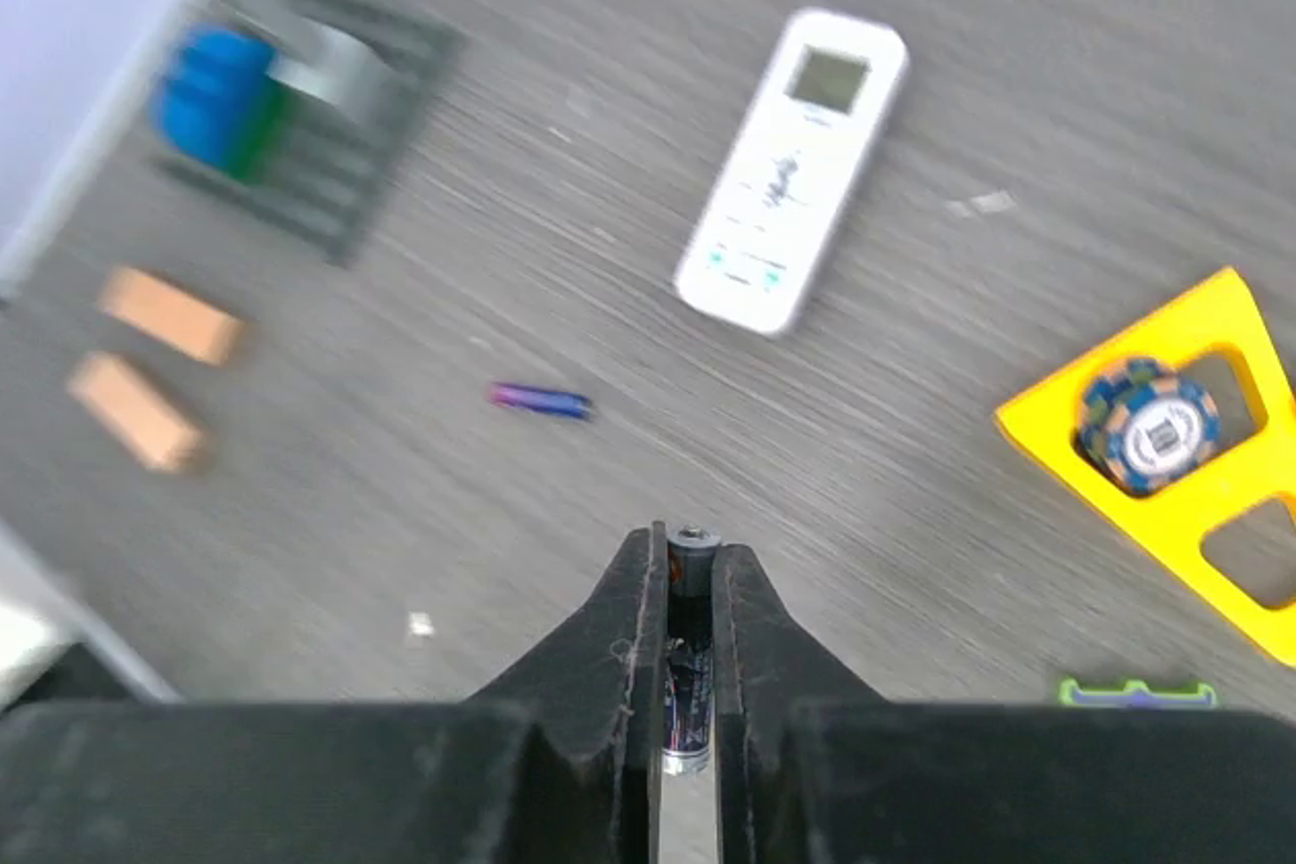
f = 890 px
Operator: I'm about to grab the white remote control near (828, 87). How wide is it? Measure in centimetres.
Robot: approx. 5.2 centimetres
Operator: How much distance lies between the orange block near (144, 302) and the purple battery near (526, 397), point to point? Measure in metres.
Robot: approx. 0.212 metres
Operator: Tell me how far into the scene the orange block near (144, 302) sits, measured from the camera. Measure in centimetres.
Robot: approx. 43.4 centimetres
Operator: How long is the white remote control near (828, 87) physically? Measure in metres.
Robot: approx. 0.133 metres
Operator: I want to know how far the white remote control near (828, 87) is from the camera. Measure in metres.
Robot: approx. 0.354 metres
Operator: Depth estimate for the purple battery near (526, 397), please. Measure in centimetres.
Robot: approx. 38.3 centimetres
